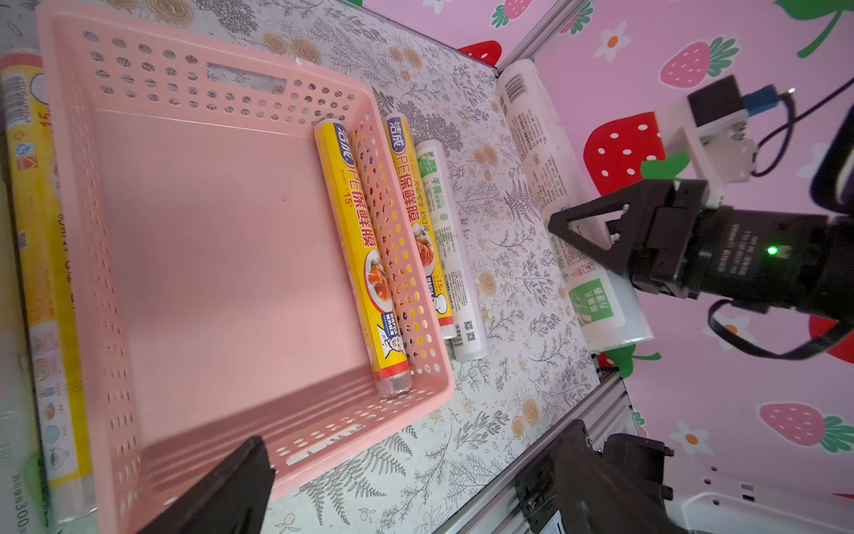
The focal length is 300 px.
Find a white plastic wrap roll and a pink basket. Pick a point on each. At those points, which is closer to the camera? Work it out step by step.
White plastic wrap roll: at (469, 345), depth ≈ 37.4 cm
Pink basket: at (223, 343), depth ≈ 27.0 cm
Compare the depths: 27.0 < 37.4
Closer: pink basket
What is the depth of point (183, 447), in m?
0.24
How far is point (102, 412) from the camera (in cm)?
16.4
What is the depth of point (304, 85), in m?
0.31
